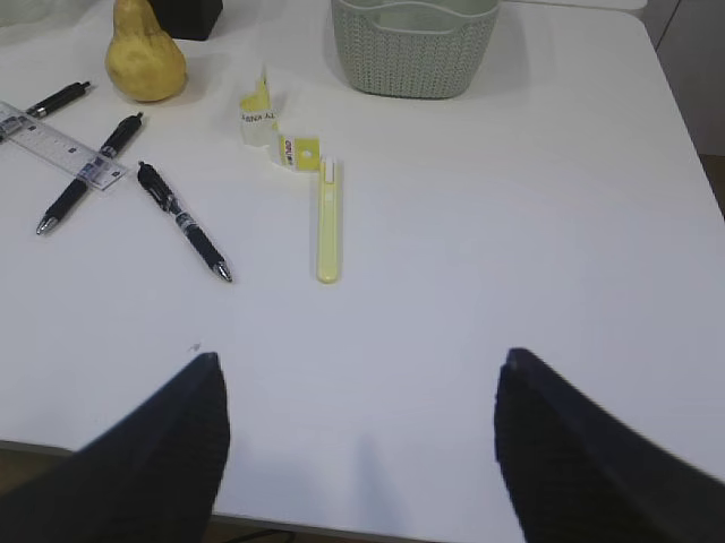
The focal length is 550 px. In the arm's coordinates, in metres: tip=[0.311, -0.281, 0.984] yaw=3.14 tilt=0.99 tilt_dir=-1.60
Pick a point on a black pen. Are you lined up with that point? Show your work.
Black pen: pixel (150, 180)
Where the gripper would land if it went straight down: (339, 511)
Offset right in the image ≈ -0.151 m
Offset up in the image ≈ 0.247 m
Image right, in the arm's axes = (cos(yaw), sin(yaw)) = (cos(3.14), sin(3.14)) = (-1.000, 0.002)
Image up, in the arm's axes = (-sin(yaw), cos(yaw)) = (-0.002, -1.000)
Move = offset right * image right + offset up * image up = -0.151 * (-1.000, 0.002) + 0.247 * (-0.002, -1.000) = (0.151, -0.247) m
New position = tip + move = (0.311, -0.281) + (0.151, -0.247) = (0.462, -0.528) m
Length of the move = sqrt(0.151^2 + (-0.247)^2) = 0.289 m
Lined up (within 0.02 m)? 0.289 >= 0.02, so no
